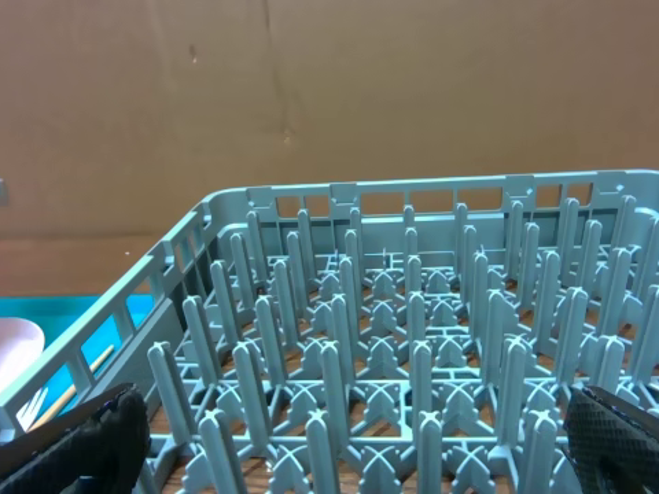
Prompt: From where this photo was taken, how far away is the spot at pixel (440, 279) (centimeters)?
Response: approx. 46.2 centimeters

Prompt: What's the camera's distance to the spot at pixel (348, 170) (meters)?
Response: approx. 0.599 meters

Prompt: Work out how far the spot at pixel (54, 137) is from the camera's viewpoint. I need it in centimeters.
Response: approx. 63.0 centimeters

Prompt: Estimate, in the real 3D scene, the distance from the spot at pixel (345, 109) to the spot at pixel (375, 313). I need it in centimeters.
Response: approx. 28.4 centimeters

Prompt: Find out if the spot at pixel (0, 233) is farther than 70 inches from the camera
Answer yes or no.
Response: no

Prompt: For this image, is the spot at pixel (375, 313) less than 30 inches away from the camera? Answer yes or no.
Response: yes

